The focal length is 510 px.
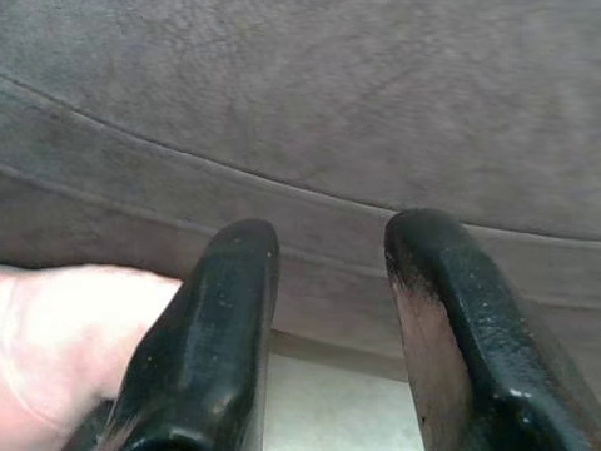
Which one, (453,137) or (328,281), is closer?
(453,137)

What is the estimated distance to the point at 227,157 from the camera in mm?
217

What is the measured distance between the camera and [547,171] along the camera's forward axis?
0.217 metres

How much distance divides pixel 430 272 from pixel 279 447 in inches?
19.73

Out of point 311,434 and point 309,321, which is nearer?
point 309,321

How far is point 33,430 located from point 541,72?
0.299 meters

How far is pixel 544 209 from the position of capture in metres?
0.222

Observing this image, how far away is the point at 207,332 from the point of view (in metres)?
0.063

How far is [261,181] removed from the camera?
221 mm

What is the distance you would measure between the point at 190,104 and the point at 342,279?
0.380ft

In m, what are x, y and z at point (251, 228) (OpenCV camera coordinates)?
(-0.009, 0.000, 0.093)

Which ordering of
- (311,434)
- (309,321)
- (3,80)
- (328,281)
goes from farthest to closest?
(311,434) → (309,321) → (328,281) → (3,80)

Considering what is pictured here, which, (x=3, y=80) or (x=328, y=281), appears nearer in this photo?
(x=3, y=80)

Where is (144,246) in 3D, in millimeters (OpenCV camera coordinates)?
(-79, 10, 257)

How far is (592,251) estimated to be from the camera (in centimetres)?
23.1

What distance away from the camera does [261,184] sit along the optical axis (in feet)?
0.729

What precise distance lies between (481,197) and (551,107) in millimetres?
49

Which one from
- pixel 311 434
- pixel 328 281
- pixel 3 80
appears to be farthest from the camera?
pixel 311 434

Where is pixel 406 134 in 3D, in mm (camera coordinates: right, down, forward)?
(45, -39, 212)

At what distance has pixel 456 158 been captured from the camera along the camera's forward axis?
215mm

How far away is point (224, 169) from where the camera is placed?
0.720 ft

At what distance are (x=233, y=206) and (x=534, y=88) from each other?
14.2 centimetres

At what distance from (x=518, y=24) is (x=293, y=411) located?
44.5 cm
